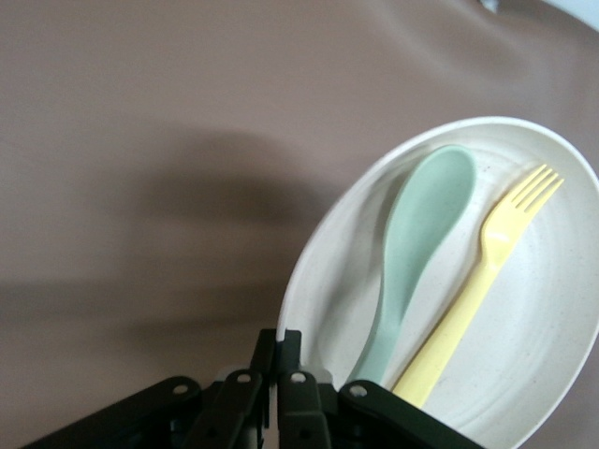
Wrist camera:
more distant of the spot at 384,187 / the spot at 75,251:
The spot at 75,251
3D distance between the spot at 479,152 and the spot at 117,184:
20.4 cm
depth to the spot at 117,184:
22.1 cm
